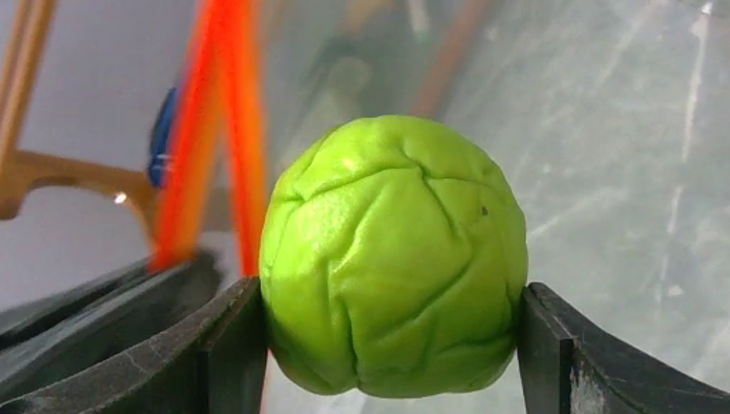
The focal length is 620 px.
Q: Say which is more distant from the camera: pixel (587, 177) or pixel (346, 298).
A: pixel (587, 177)
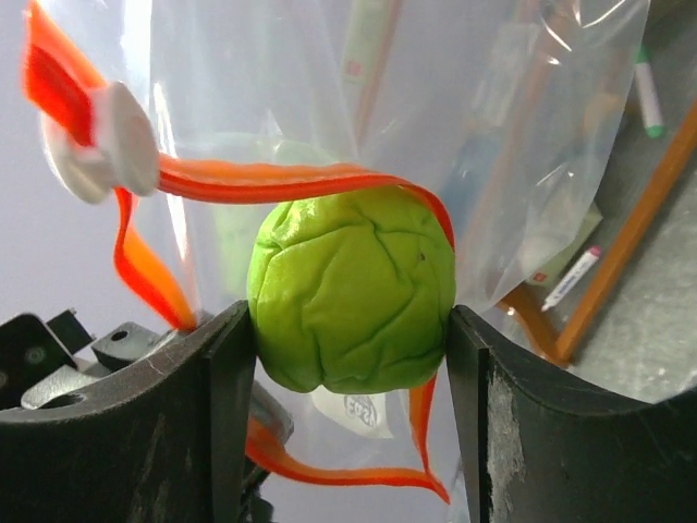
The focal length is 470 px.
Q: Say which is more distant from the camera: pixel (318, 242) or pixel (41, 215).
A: pixel (41, 215)
